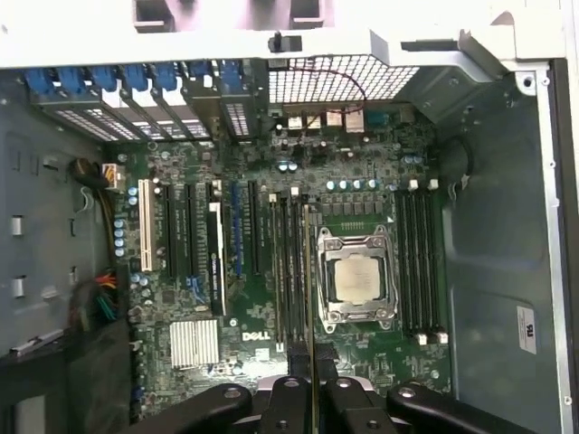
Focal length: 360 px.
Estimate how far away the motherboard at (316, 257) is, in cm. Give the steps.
Real span ≈ 30.2 cm
Endpoints: (131, 274), (441, 247)
Apparent span = √((441 − 131)² + (274 − 247)²) = 311 px
Distance = focal length × real span / apparent span = 360 × 30.2 / 311 = 35.0 cm
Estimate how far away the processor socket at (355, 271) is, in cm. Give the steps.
Real span ≈ 8.2 cm
Endpoints: (353, 236), (359, 321)
Apparent span = √((359 − 353)² + (321 − 236)²) = 85 px
Distance = focal length × real span / apparent span = 360 × 8.2 / 85 = 34.7 cm
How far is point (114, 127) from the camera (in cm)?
29.4
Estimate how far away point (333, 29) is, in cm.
20.5
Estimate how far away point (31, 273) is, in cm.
23.4
